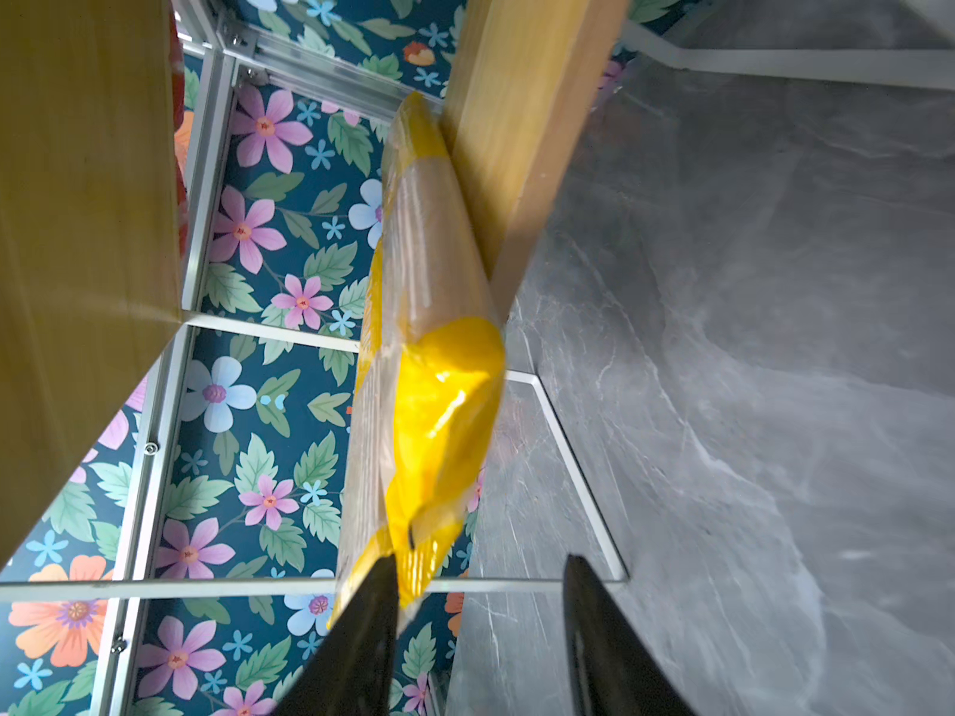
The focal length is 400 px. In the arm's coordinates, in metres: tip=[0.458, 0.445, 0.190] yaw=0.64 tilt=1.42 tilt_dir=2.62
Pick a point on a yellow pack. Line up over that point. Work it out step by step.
Yellow pack: pixel (432, 354)
Going straight down, the gripper lands at: (907, 603)
Gap right in the image ≈ 0.027 m (as if seen from straight overhead; perspective puts the point's pixel left of the landing spot)
Gap up in the image ≈ 0.037 m
Image right, in the arm's axes = (cos(yaw), sin(yaw)) = (cos(0.64), sin(0.64)) = (0.802, 0.597)
Image up, in the arm's axes = (-sin(yaw), cos(yaw)) = (-0.597, 0.802)
Move = gap right * image right + gap up * image up = 0.027 * (0.802, 0.597) + 0.037 * (-0.597, 0.802) = (0.000, 0.046) m
Goal = tip + move = (0.458, 0.445) + (0.000, 0.046) = (0.458, 0.491) m
Length of the move = sqrt(0.000^2 + 0.046^2) = 0.046 m
Already lined up (within 0.02 m)? 0.046 >= 0.02, so no
